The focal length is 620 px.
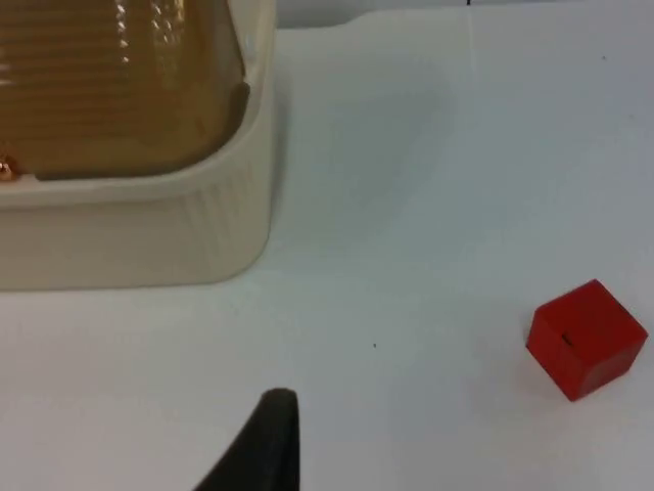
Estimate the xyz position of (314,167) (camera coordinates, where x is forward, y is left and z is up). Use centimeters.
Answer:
(58.4, 1.1, 9.0)

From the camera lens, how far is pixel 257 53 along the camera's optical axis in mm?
457

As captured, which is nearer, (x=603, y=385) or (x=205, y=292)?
(x=603, y=385)

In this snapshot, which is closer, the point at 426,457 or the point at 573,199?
the point at 426,457

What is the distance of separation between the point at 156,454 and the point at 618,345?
0.307 meters

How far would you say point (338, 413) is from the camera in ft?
1.406

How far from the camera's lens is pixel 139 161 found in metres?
0.393

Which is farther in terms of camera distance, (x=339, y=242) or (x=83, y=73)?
(x=339, y=242)

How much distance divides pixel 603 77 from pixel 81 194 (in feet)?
1.671

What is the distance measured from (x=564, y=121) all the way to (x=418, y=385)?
0.313m

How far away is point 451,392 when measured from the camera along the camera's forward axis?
1.413 ft

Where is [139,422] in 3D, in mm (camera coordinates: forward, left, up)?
(438, 130, -112)

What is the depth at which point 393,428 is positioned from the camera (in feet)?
1.373

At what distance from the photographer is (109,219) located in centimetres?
42.8

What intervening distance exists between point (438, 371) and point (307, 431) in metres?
0.102

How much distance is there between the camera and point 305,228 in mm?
537

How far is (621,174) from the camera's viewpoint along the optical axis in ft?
1.779
